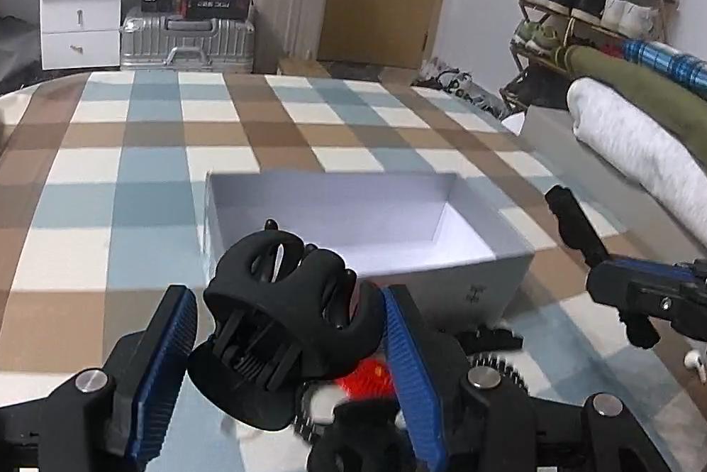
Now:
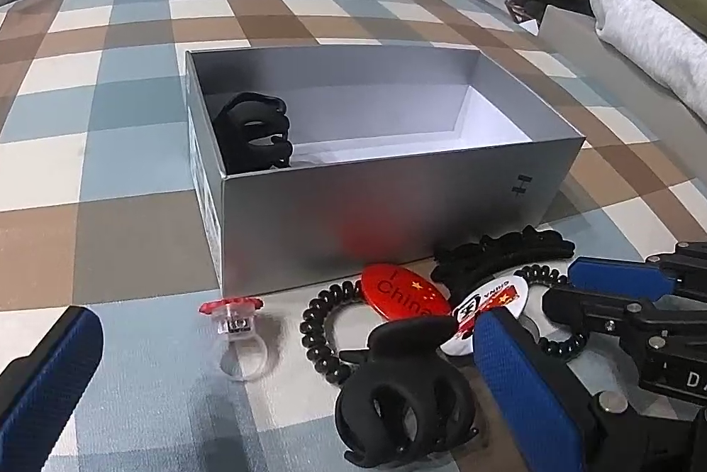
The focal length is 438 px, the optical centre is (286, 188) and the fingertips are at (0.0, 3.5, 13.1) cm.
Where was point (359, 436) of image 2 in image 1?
out of view
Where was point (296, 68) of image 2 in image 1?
[299, 191]
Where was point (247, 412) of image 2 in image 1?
[240, 464]
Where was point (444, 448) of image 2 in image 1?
out of view
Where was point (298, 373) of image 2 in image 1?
[281, 436]
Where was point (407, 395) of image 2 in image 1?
[362, 453]
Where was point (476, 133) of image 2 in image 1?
[450, 243]
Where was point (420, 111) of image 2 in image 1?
[404, 223]
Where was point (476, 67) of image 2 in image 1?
[453, 188]
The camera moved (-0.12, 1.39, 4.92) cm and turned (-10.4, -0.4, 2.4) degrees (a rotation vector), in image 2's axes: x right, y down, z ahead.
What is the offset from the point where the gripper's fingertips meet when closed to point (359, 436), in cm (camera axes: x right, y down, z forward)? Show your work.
Same point in image 1: out of view, so can't triangulate
Depth ≈ 11.1 cm
Right of the camera ≈ 2.1 cm
Down from the camera ≈ 7.2 cm
Offset = (right, down, depth) - fingertips = (2.1, 7.2, 11.1) - (0.0, 3.5, 13.1) = (2.1, 3.7, -2.0) cm
Would closing now pinch that exact spot? no
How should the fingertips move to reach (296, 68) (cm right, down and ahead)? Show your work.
Same point in image 1: (299, 191)
Lens distortion: too large to triangulate
Depth ≈ 21.8 cm
Right of the camera = (x - centre x) · depth / focal length = (296 - 286) · 21.8 / 438 = 0.5 cm
Down from the camera = (y - centre y) · depth / focal length = (68 - 188) · 21.8 / 438 = -6.0 cm
Offset = (right, down, depth) - fingertips = (0.5, -6.0, 21.8) - (0.0, 3.5, 13.1) = (0.5, -9.5, 8.7) cm
Would closing now pinch that exact spot? no
